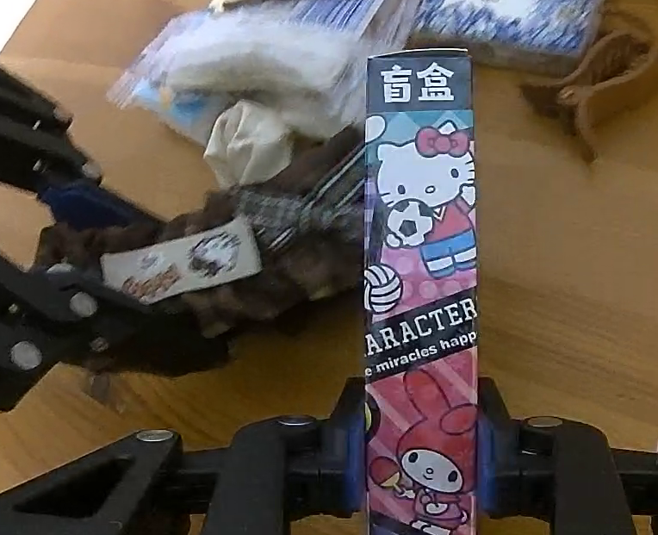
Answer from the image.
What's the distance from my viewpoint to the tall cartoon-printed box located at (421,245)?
11 centimetres
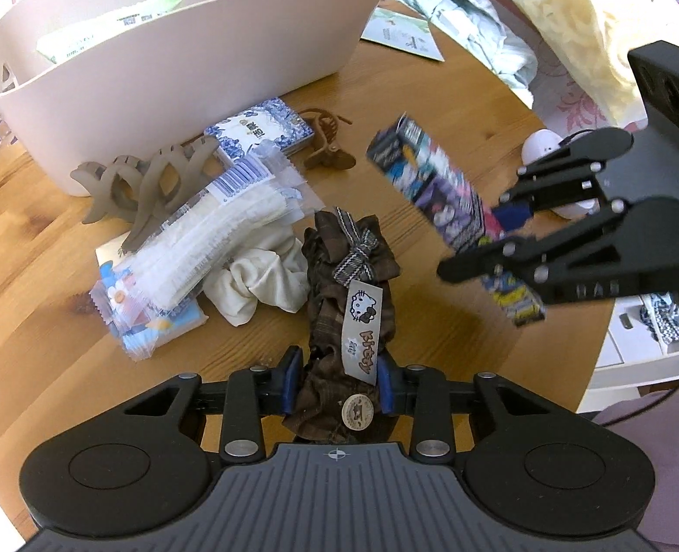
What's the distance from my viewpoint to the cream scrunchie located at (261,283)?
16 centimetres
